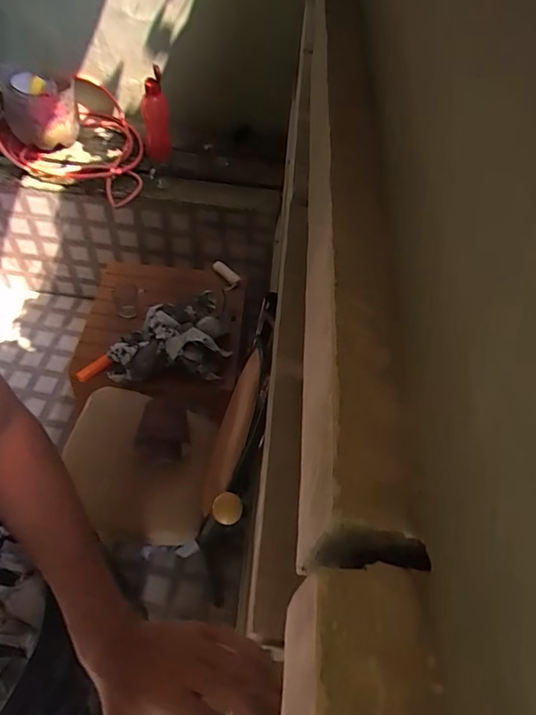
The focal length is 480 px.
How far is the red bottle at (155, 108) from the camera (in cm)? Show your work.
Edge pixels: (153, 64), (164, 162)
Real size ≈ 32.9 cm
Size in pixels = √((164 - 153)² + (162 - 64)²) = 99 px
Depth = focal length · real size / size in pixels = 480 · 32.9 / 99 = 159.5 cm
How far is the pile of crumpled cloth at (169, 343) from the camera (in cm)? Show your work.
Edge pixels: (107, 353), (231, 353)
Real size ≈ 33.9 cm
Size in pixels = 231 - 107 = 124 px
Depth = focal length · real size / size in pixels = 480 · 33.9 / 124 = 131.2 cm
